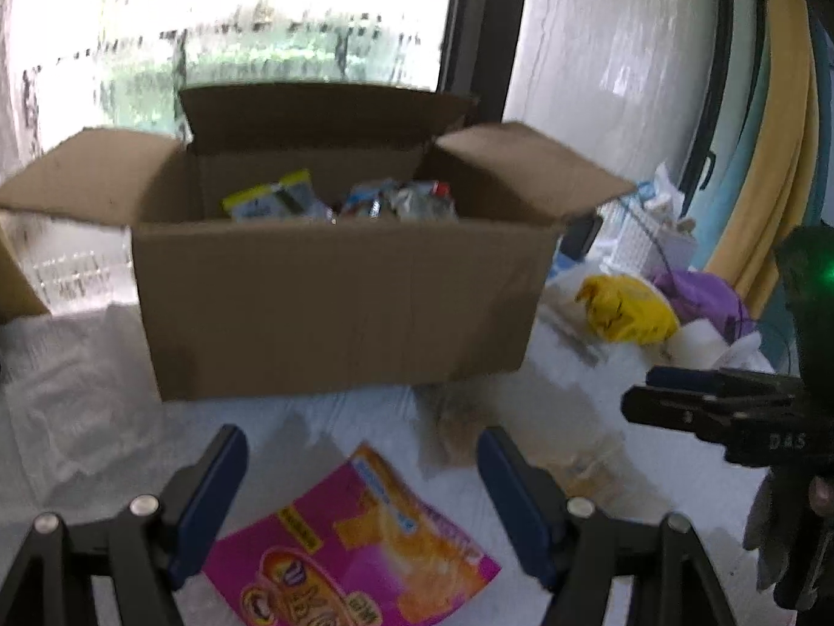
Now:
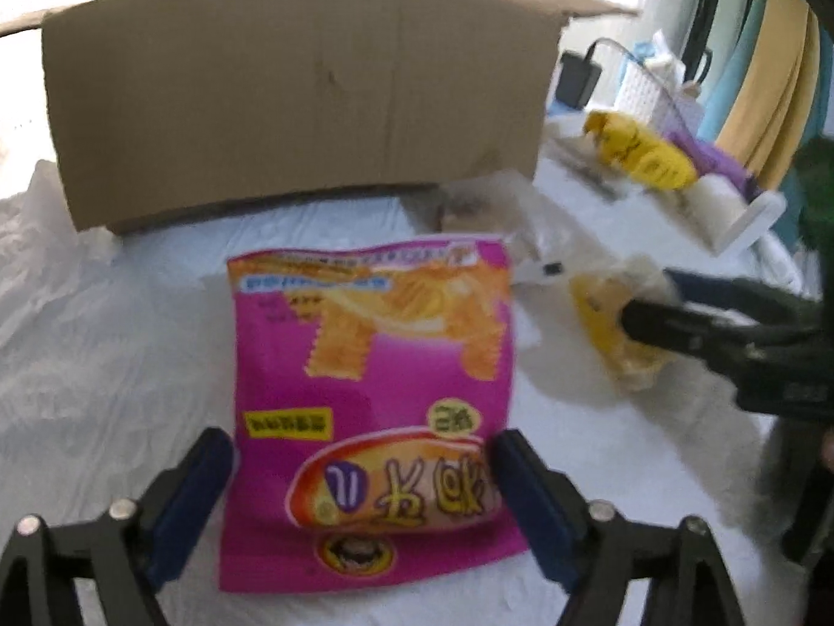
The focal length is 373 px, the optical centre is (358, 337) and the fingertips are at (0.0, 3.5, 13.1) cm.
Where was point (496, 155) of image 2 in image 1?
[491, 357]
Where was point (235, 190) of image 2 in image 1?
[288, 386]
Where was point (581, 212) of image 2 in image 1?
[567, 379]
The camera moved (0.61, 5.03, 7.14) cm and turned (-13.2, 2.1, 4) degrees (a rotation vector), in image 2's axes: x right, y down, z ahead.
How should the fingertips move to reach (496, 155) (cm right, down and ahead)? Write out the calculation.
Match in image 1: (491, 357)
Lens distortion: too large to triangulate
Depth ≈ 18.2 cm
Right of the camera ≈ 7.8 cm
Down from the camera ≈ -10.2 cm
Offset = (right, down, depth) - fingertips = (7.8, -10.2, 18.2) - (0.0, 3.5, 13.1) = (7.8, -13.7, 5.1) cm
Would closing now pinch that exact spot? no
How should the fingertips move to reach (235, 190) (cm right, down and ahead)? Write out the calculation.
Match in image 1: (288, 386)
Lens distortion: too large to triangulate
Depth ≈ 15.4 cm
Right of the camera ≈ -5.6 cm
Down from the camera ≈ -6.7 cm
Offset = (right, down, depth) - fingertips = (-5.6, -6.7, 15.4) - (0.0, 3.5, 13.1) = (-5.6, -10.2, 2.3) cm
Would closing now pinch that exact spot? no
